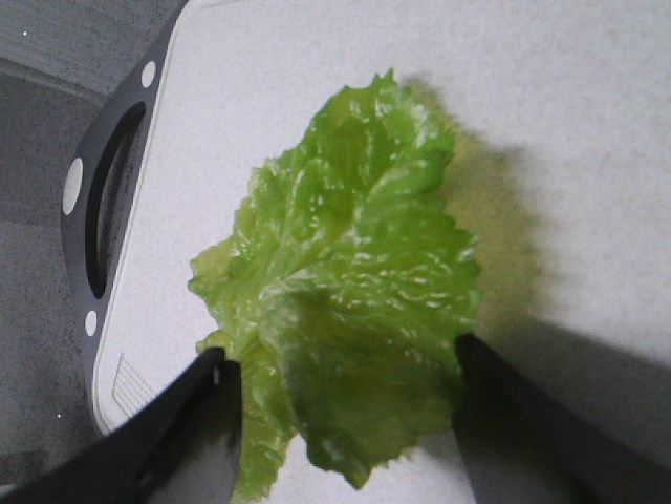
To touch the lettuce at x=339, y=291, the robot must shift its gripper 0.1 centimetres to the left, 1.3 centimetres up and 1.9 centimetres forward.
